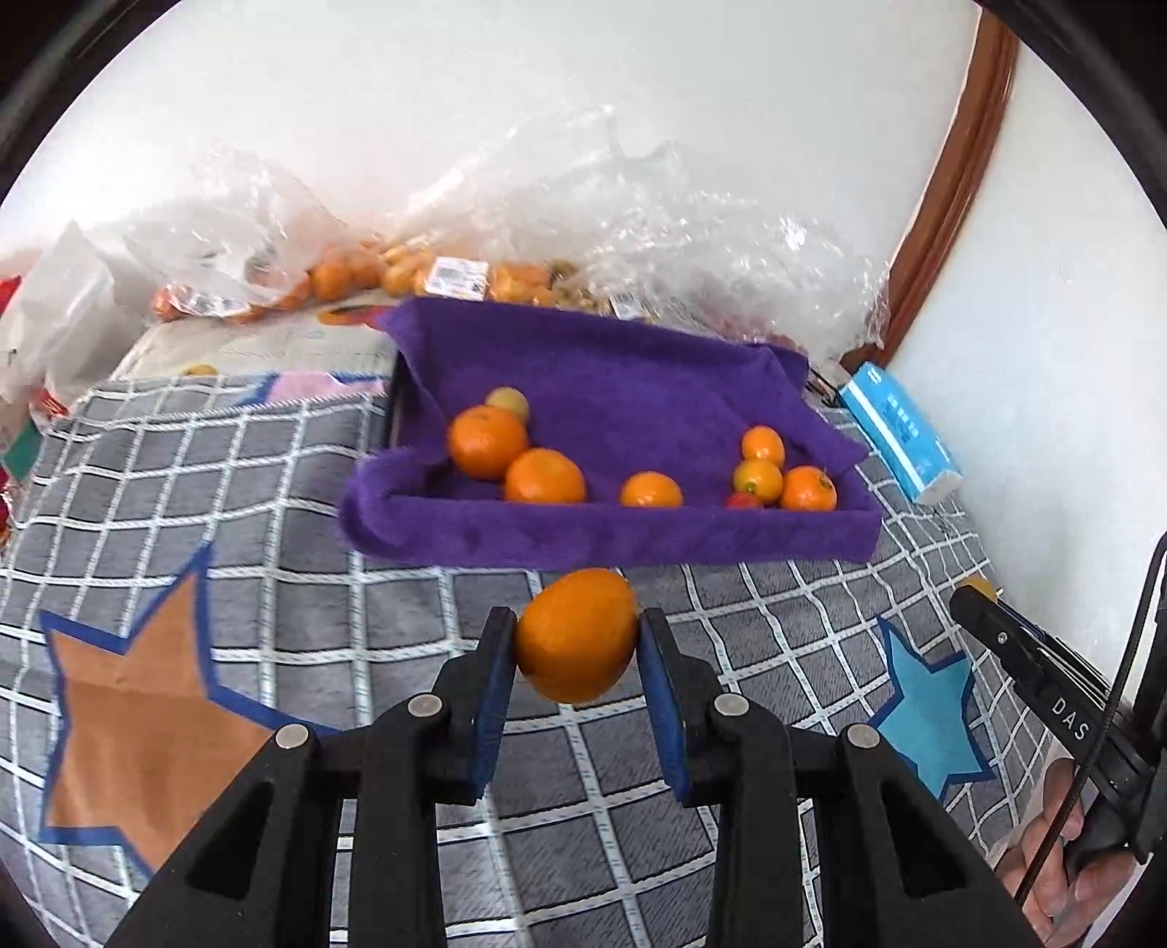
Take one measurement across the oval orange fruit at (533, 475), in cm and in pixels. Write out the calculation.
Real size ≈ 3.7 cm
Edges: (505, 475), (583, 475)
Size in the image = 583 - 505 = 78 px
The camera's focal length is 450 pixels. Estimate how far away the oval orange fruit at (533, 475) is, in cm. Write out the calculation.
Distance from the camera = focal length · real size / size in the image = 450 · 3.7 / 78 = 21.3 cm
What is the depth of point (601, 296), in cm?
37.3
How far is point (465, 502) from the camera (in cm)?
18.4
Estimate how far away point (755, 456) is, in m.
0.299
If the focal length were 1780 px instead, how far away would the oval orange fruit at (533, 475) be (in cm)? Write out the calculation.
Distance from the camera = focal length · real size / size in the image = 1780 · 3.7 / 78 = 84.4 cm
